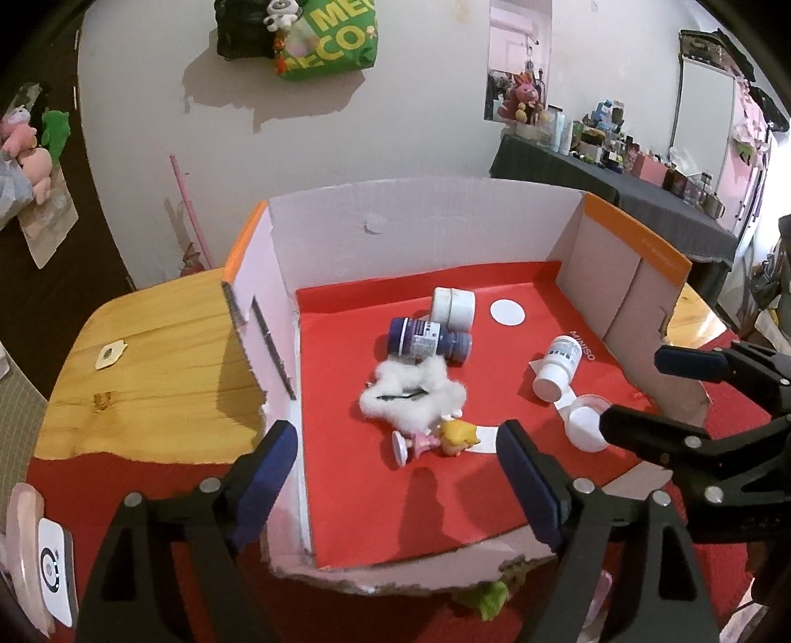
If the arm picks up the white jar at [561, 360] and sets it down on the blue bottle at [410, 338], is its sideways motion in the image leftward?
yes
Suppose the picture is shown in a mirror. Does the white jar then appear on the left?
yes
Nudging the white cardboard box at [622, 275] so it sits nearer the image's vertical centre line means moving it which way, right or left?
left
